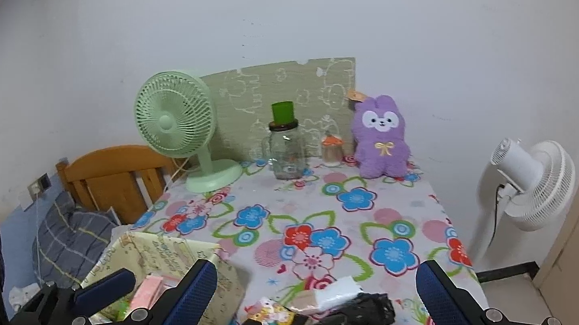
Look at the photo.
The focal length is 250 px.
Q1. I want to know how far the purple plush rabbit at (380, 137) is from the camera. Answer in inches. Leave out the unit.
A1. 22.4

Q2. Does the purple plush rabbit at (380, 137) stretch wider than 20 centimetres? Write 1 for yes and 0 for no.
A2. 0

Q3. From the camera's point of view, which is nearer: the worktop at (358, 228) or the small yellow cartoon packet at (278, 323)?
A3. small yellow cartoon packet

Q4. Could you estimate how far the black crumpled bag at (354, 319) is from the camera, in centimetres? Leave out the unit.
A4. 25.0

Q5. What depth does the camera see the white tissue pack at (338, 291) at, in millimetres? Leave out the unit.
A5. 305

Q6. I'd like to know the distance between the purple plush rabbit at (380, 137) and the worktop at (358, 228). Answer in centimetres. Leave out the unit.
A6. 24.8

